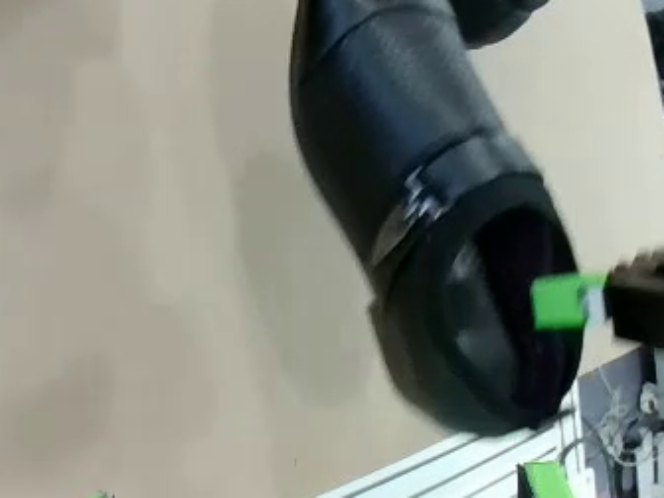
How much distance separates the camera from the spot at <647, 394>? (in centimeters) 241.8 centimeters, roughly.
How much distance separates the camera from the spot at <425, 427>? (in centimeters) 51.6 centimeters, roughly.
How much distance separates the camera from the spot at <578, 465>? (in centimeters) 87.0 centimeters, roughly.
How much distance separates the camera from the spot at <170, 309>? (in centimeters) 39.8 centimeters, roughly.
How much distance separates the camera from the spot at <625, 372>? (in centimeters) 236.9 centimeters, roughly.
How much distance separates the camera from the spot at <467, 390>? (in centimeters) 31.0 centimeters, roughly.
